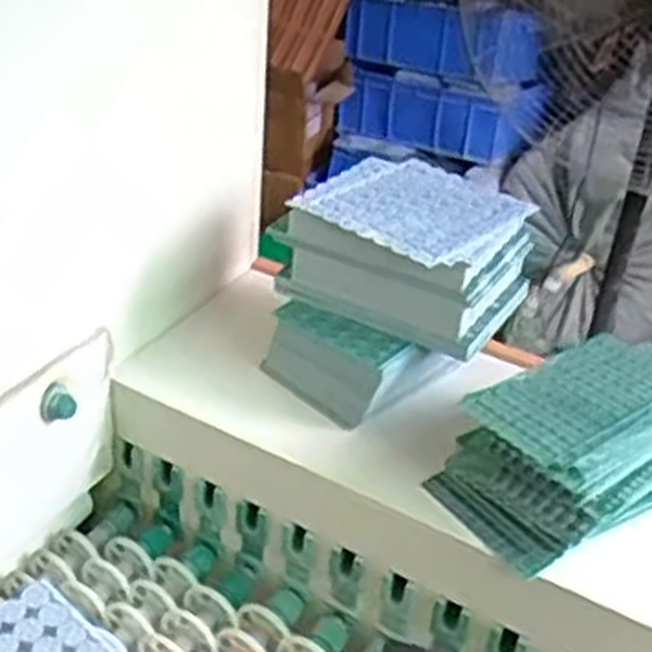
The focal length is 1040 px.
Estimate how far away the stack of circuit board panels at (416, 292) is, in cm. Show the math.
Opposite edges: (275, 287), (529, 287)
Physical size ~ 16.9 cm
Size in pixels = 529 - 275 = 254 px
Depth = focal length * physical size / size in pixels = 1040 * 16.9 / 254 = 69.2 cm
